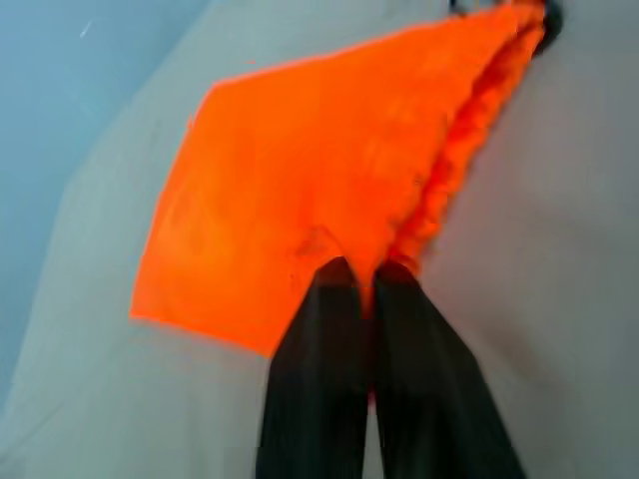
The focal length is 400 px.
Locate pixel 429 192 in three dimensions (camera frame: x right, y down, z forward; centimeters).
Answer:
(3.2, -1.4, 11.5)

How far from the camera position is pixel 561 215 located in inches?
3.98

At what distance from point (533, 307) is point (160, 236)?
167 mm

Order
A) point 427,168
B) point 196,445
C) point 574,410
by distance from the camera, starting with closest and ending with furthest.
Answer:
point 574,410
point 427,168
point 196,445

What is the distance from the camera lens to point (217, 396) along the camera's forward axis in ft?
0.52

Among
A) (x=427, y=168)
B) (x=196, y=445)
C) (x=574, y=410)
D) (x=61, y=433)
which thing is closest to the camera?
(x=574, y=410)

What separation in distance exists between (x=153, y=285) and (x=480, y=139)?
0.508 feet

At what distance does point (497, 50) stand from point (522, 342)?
8.4 centimetres

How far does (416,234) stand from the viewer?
11.2cm

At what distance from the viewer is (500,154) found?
11.8cm

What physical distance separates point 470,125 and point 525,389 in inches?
2.99

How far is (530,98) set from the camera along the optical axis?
0.12 meters

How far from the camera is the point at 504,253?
10.5cm

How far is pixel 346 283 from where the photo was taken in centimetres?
8.0

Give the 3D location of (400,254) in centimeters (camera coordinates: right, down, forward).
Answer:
(2.3, 0.4, 10.9)

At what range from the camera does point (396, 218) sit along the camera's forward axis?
0.10m

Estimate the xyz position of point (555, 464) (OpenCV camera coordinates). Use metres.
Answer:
(0.048, 0.046, 0.080)

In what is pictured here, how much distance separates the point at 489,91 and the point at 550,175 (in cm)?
3.3

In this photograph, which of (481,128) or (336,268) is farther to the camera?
(481,128)

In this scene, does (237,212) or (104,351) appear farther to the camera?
(104,351)

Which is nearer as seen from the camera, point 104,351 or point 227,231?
point 227,231

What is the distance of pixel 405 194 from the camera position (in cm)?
10.6

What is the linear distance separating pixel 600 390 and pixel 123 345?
232 mm
